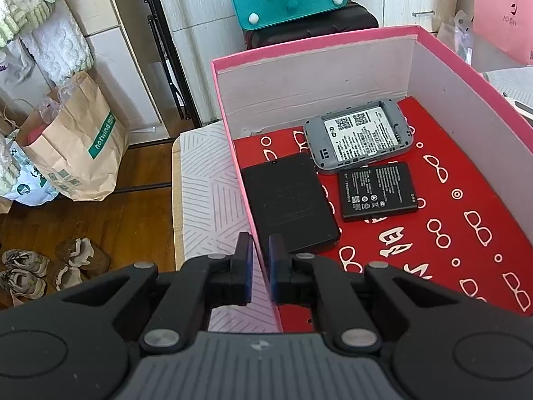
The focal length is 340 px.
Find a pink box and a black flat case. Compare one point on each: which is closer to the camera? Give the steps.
Pink box: pixel (523, 137), depth ≈ 18.9 cm
Black flat case: pixel (289, 200), depth ≈ 26.8 cm
Depths: 18.9 < 26.8
Closer: pink box
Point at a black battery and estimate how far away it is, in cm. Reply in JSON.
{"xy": [379, 191], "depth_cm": 26.7}
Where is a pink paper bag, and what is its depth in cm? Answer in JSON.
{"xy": [514, 11], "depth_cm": 69.1}
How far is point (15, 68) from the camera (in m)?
0.95
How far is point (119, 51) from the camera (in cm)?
105.8
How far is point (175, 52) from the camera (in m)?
1.03
